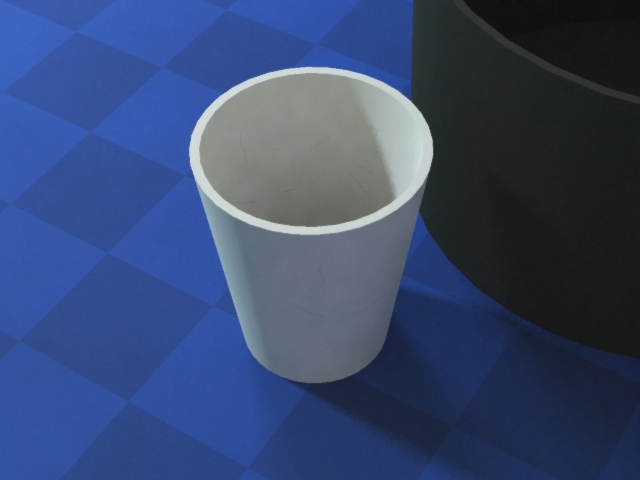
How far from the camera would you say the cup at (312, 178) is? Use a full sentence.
The camera depth at the cup at (312, 178) is 41.4 cm.
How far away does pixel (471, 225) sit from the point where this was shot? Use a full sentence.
From the viewpoint of this photo, pixel (471, 225) is 42.0 cm away.
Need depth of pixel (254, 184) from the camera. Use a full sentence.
The distance between the camera and pixel (254, 184) comes out to 40.5 cm.
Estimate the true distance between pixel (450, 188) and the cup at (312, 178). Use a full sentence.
The cup at (312, 178) lies at a distance from pixel (450, 188) of about 5.0 cm.
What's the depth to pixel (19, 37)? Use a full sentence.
In camera coordinates, pixel (19, 37) has a depth of 54.3 cm.
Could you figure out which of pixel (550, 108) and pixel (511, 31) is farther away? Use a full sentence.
Of the two, pixel (550, 108) and pixel (511, 31), the farther is pixel (511, 31).
